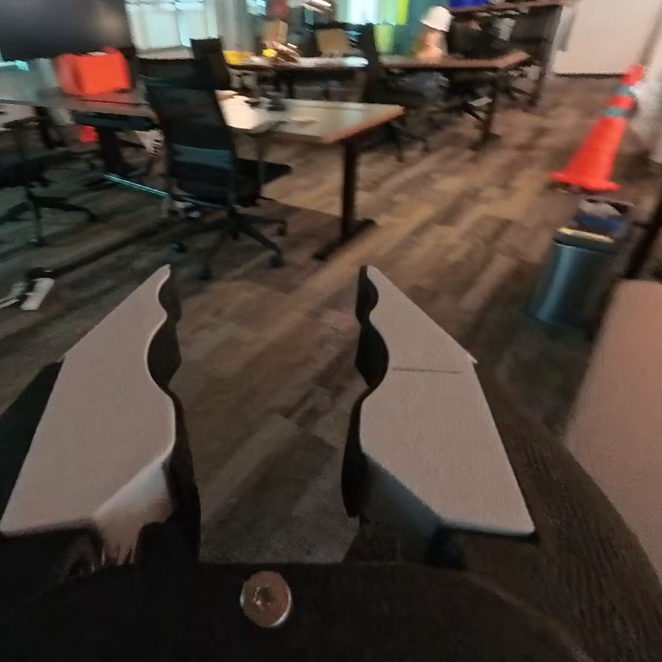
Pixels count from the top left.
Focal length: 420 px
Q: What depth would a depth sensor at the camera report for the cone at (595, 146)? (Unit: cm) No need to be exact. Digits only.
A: 289
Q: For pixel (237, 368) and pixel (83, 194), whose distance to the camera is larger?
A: pixel (83, 194)
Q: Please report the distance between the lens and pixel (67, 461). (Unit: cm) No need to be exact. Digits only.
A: 7
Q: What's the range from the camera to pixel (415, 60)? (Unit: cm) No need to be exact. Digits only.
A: 379
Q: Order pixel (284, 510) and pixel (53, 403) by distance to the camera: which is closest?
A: pixel (53, 403)
